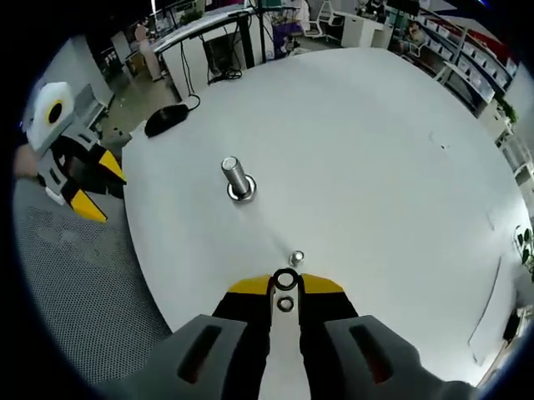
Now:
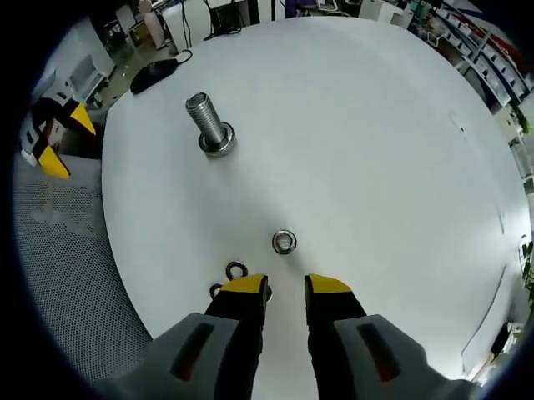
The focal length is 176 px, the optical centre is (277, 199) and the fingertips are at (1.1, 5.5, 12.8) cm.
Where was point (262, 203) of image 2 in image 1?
[280, 237]
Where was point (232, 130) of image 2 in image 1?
[253, 181]
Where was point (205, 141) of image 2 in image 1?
[232, 190]
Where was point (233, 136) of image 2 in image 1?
[255, 186]
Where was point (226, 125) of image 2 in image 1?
[249, 177]
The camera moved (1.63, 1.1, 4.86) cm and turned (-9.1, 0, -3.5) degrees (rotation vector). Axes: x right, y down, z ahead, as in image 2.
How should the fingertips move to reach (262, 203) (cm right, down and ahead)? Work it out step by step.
In image 1: (280, 237)
Lens distortion: small
Corrected for the turn = (280, 237) rotated by (9.1, 0, 3.5) degrees = (279, 209)
Parallax in x = 279 − 262 = 17 px
Pixels from centre = 279 − 277 = 2 px
Depth = (focal length × move right − pixels from centre × move ahead) / parallax = (176 × 1.63 − 2 × 4.86) / 17 = (286.88 − 9.72) / 17 = 277.16 / 17 = 16.3 cm
Right of the camera = (x − centre x) × depth / focal length = (262 − 277) × 16.3 / 176 = -1.4 cm
Down from the camera = (y − centre y) × depth / focal length = (203 − 199) × 16.3 / 176 = 0.4 cm
Offset = (right, down, depth) − fingertips = (-1.4, 0.4, 16.3) − (1.1, 5.5, 12.8) = (-2.5, -5.1, 3.5) cm
If I closed now, would that point be between the fingertips? no
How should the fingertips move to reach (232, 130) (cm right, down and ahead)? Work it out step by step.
In image 1: (253, 181)
Lens distortion: too large to triangulate
Depth by eye ≈ 15.4 cm
Right of the camera ≈ -4.3 cm
Down from the camera ≈ -6.5 cm
Offset = (right, down, depth) − fingertips = (-4.3, -6.5, 15.4) − (1.1, 5.5, 12.8) = (-5.4, -12.0, 2.6) cm
If I closed now, would that point be between the fingertips? no
